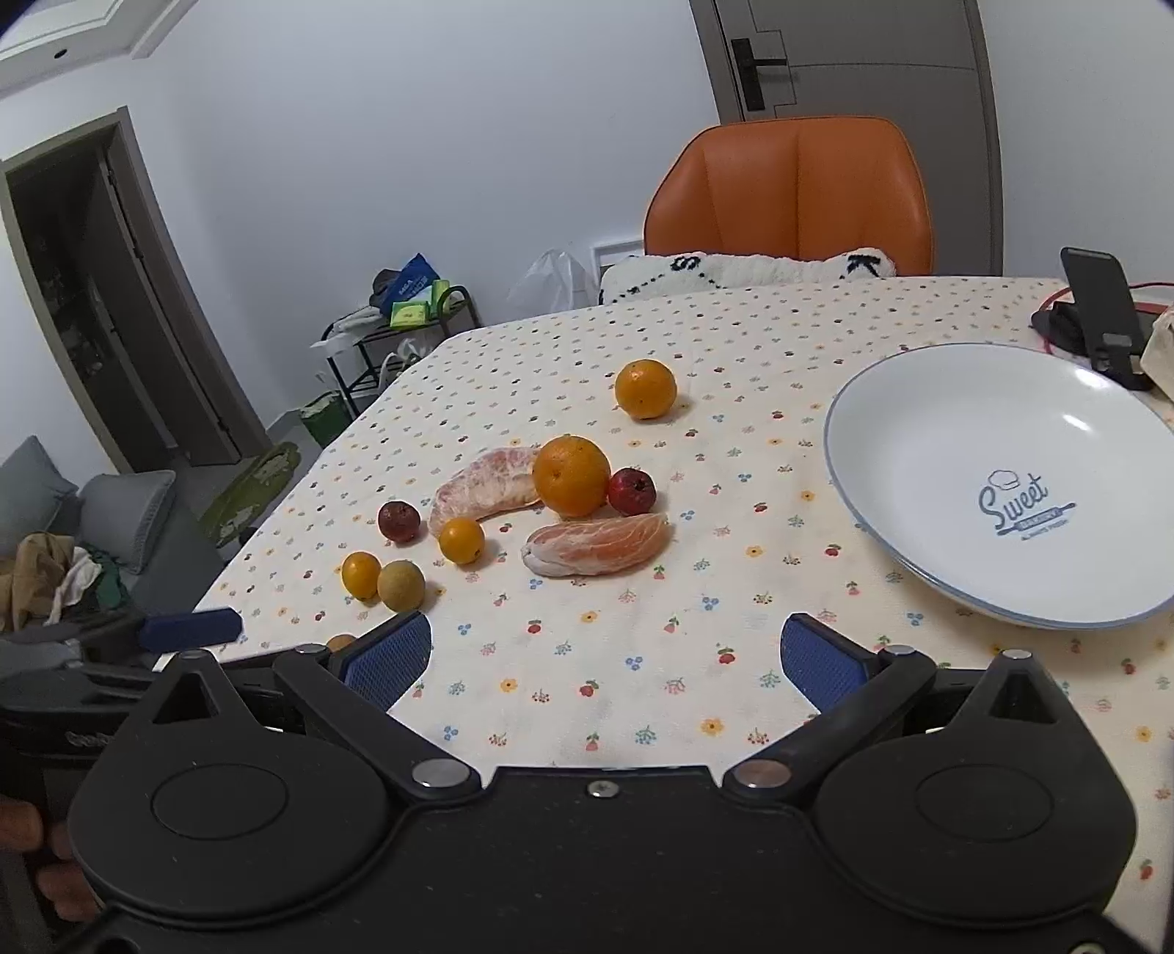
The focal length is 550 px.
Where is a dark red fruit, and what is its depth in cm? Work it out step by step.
Position in the image: (629, 488)
Endpoints: (607, 491), (655, 491)
Size in the image = 655 - 607 = 48 px
Actual size ≈ 2.4 cm
Depth = focal length · actual size / size in the image = 550 · 2.4 / 48 = 27.5 cm
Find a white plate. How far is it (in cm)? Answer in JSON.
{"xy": [1017, 478], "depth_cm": 22.2}
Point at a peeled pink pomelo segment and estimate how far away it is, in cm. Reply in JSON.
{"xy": [499, 481], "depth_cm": 32.0}
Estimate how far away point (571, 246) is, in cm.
173.5
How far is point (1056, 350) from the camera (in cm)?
30.4
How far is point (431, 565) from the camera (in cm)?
29.8
